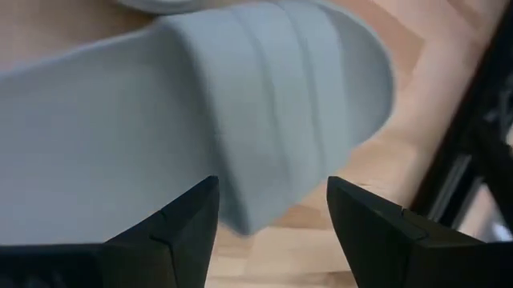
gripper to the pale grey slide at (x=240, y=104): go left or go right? I'm going with left.
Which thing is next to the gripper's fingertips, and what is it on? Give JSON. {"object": "pale grey slide", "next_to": "gripper fingertips", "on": "wooden floor"}
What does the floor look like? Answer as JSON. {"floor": "light brown wood"}
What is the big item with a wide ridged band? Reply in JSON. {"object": "slide sandal"}
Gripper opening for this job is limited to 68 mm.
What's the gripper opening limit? The gripper opening is limited to 68 mm.
